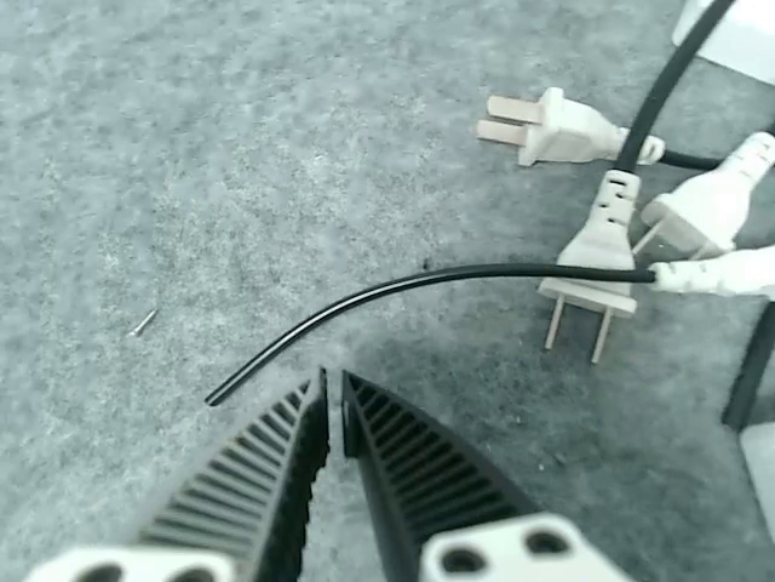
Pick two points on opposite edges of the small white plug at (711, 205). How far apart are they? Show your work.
Real span: about 2.0 cm
Endpoints: (693, 177), (733, 239)
Span in the image = sqrt((733 - 693)^2 + (239 - 177)^2) = 74 px
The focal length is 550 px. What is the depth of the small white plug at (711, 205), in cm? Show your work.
Distance from the camera = focal length * real span / span in the image = 550 * 2.0 / 74 = 14.9 cm
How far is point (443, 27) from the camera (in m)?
0.187
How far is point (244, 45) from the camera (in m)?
0.192
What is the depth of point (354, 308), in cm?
16.1
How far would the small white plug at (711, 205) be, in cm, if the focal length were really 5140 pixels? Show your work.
Distance from the camera = focal length * real span / span in the image = 5140 * 2.0 / 74 = 138.9 cm
